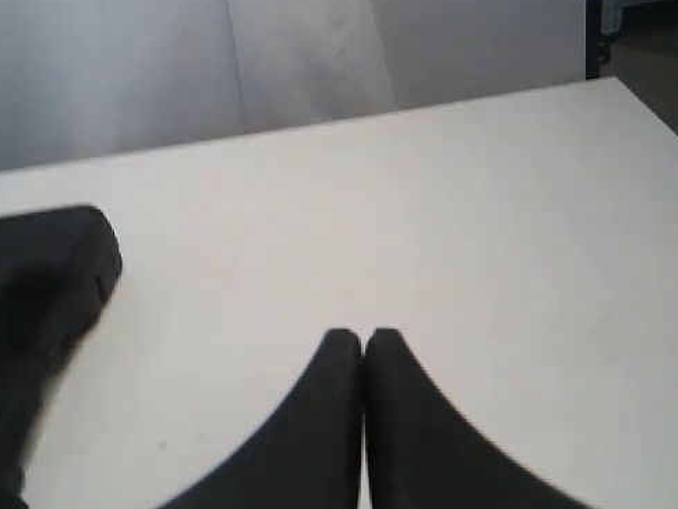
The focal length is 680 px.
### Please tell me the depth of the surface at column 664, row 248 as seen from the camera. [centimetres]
It's 43.3 cm away.

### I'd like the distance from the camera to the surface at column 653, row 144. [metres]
The depth is 0.544 m.

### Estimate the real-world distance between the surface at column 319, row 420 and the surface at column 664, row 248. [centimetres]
Just about 40.8 cm.

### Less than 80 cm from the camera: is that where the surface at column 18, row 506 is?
yes

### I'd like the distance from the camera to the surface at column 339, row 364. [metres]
Around 0.101 m.

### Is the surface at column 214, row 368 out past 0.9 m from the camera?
no

